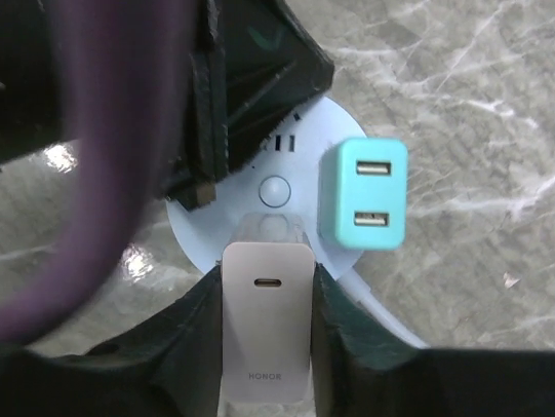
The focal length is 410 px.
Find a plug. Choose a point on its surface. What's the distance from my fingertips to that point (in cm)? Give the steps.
Where the fingertips would meet: pixel (268, 273), depth ~ 14.9 cm
Plug: pixel (362, 194), depth ~ 14.3 cm
Ahead = object depth - fingertip depth = 14.3 - 14.9 = -0.6 cm
Right of the fingertips ~ 3.4 cm
Down from the fingertips ~ -2.9 cm
Total distance = sqrt(ahead**2 + right**2 + down**2) = sqrt((-0.6)**2 + 3.4**2 + (-2.9)**2) = 4.5 cm
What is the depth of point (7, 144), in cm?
9.1
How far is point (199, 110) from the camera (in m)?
0.11
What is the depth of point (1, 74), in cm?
8.1
